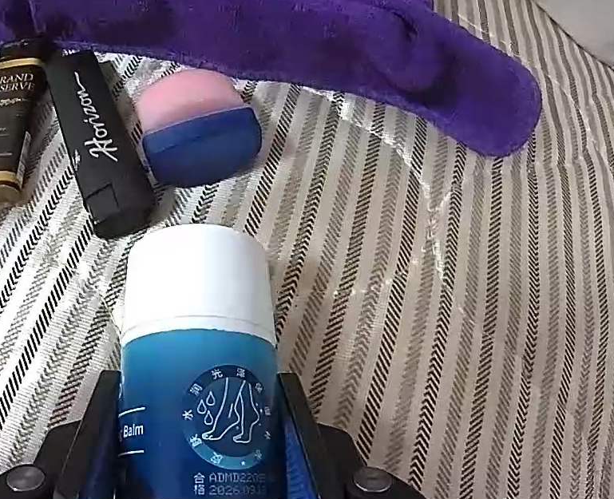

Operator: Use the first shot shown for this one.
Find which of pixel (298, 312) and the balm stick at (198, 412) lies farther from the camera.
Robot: pixel (298, 312)
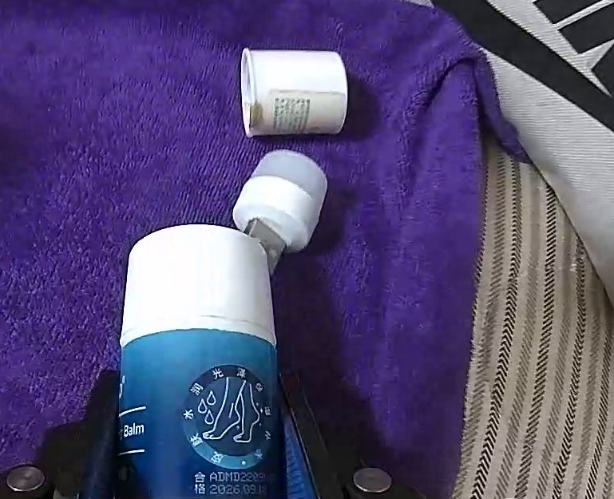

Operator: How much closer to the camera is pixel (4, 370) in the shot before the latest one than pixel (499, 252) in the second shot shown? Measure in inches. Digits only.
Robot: 2.1
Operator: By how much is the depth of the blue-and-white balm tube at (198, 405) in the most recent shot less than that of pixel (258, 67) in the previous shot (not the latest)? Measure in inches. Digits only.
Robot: 3.2
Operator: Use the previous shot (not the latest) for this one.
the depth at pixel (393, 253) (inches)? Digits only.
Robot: 6.0
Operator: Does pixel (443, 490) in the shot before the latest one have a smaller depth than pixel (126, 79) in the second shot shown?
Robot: yep
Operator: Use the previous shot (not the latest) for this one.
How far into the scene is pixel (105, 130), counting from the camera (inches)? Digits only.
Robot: 5.7
